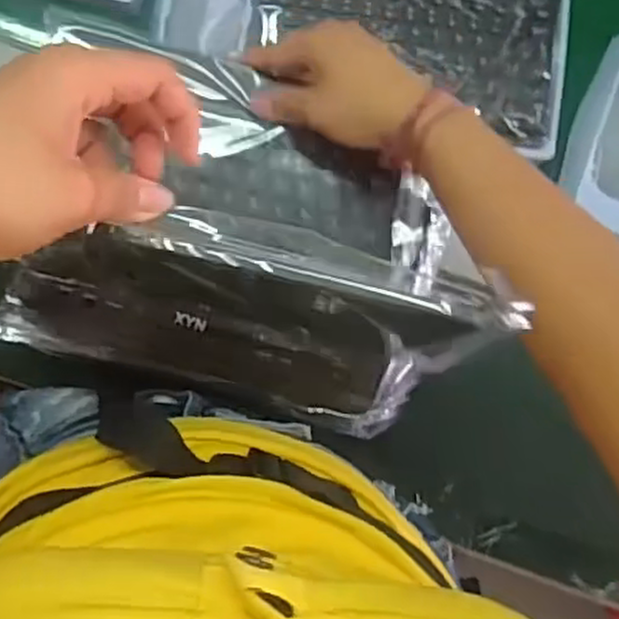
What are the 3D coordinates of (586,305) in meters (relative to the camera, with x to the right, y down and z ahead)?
(0.119, -0.003, 0.335)

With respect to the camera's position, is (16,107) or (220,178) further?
(220,178)

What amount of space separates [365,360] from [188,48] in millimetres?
271

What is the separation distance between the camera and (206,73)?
458mm

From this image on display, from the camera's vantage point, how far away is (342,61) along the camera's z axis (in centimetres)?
42.2

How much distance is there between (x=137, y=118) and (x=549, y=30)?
0.423m

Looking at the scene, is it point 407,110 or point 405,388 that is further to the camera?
point 405,388

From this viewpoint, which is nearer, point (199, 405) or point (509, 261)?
point (509, 261)

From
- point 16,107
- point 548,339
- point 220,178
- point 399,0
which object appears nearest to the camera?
point 16,107

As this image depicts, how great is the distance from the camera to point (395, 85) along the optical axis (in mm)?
413

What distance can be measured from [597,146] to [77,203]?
0.475m

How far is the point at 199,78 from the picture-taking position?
1.498 ft

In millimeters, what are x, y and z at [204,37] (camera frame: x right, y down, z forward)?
(-81, -211, 545)

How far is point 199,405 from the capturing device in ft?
1.622

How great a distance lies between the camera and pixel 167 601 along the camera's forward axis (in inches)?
7.56

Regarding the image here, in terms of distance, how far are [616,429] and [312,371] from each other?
20.8cm

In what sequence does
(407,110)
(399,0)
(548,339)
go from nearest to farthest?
(548,339) < (407,110) < (399,0)

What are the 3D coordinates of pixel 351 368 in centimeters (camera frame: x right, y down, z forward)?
(2.7, 3.7, 49.8)

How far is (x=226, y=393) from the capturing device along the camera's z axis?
1.633 ft

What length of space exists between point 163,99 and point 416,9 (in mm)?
375

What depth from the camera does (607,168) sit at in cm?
59.8

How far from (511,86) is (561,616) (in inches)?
15.70

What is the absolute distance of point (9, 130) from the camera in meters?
0.229
